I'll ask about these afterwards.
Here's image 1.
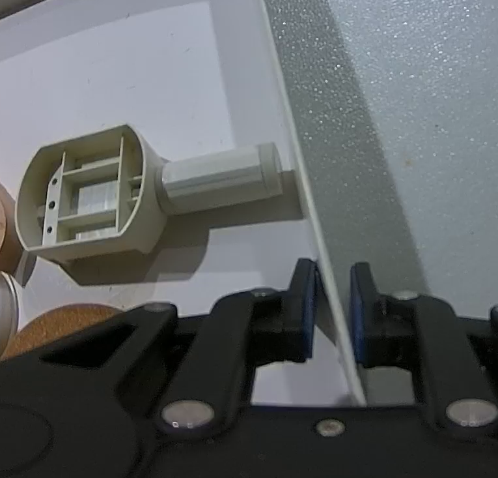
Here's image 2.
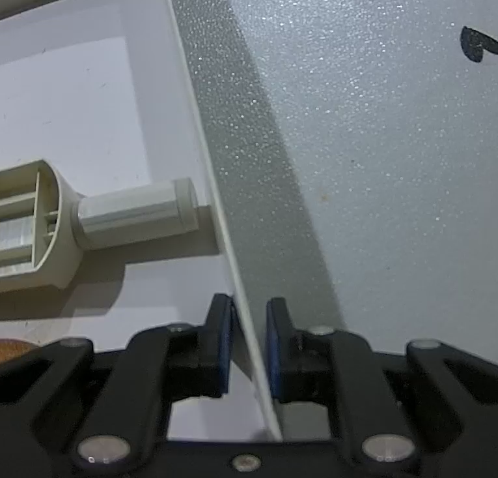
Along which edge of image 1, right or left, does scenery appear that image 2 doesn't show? left
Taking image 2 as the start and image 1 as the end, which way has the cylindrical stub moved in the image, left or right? right
